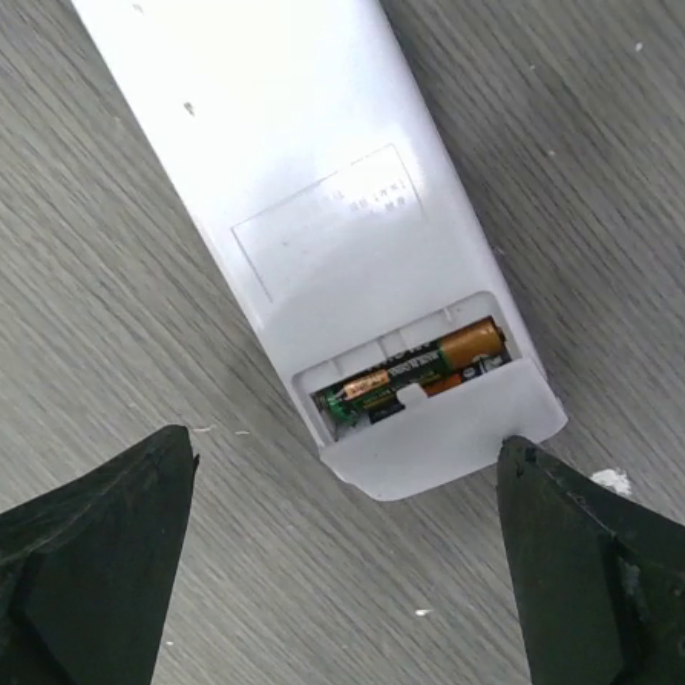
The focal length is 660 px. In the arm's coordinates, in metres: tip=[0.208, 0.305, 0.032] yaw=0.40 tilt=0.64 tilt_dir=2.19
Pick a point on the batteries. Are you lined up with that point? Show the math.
Batteries: at (414, 365)
Going straight down, the gripper lands at: (346, 434)
Gap right in the image ≈ 0.016 m
Gap up in the image ≈ 0.018 m
Image right, in the arm's axes = (cos(yaw), sin(yaw)) = (cos(0.40), sin(0.40)) = (0.921, 0.389)
Image up, in the arm's axes = (-sin(yaw), cos(yaw)) = (-0.389, 0.921)
Move = gap right × image right + gap up × image up = 0.016 × (0.921, 0.389) + 0.018 × (-0.389, 0.921) = (0.008, 0.023) m
Goal = tip + move = (0.208, 0.305) + (0.008, 0.023) = (0.216, 0.328) m
Distance to move = √(0.008² + 0.023²) = 0.024 m
Lined up (within 0.02 m)? 0.024 ≥ 0.02, so no
